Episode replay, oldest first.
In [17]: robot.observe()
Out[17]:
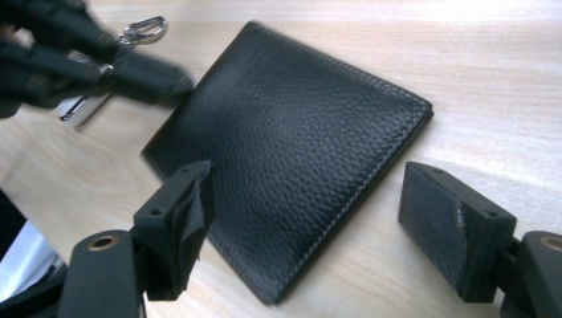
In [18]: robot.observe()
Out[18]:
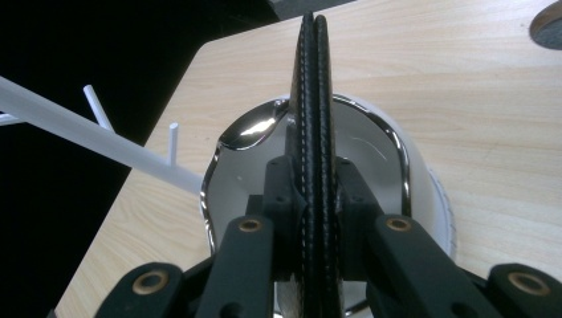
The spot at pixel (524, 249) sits 0.168 m from the camera.
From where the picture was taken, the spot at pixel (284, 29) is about 0.425 m away.
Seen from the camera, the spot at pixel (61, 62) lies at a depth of 0.616 m.
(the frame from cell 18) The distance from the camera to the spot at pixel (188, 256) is 0.340 m.
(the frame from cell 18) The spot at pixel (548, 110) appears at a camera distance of 0.189 m.
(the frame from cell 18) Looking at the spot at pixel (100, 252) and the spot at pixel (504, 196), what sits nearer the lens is the spot at pixel (504, 196).
